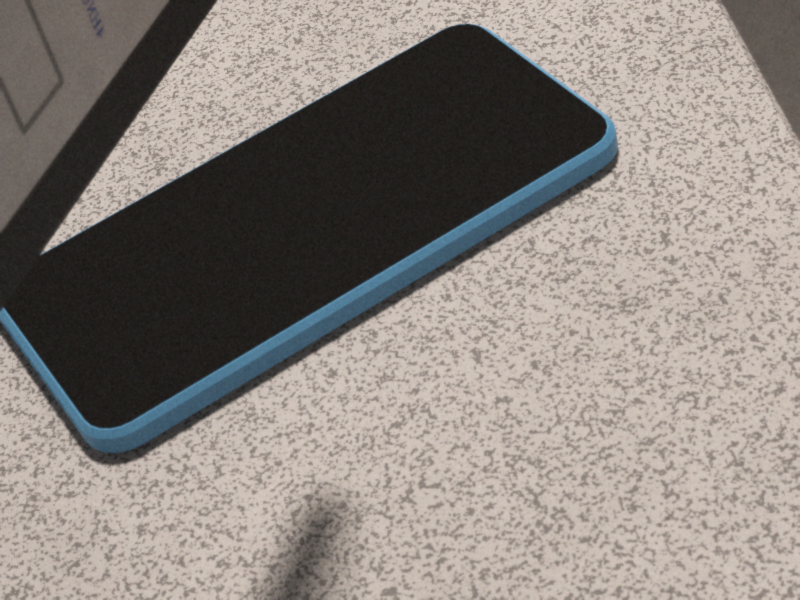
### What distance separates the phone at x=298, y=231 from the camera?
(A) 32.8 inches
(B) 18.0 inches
B

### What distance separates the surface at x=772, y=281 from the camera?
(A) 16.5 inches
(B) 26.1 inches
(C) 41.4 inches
A

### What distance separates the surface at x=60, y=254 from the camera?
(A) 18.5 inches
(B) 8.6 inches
A

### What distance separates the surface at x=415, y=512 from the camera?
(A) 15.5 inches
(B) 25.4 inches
A

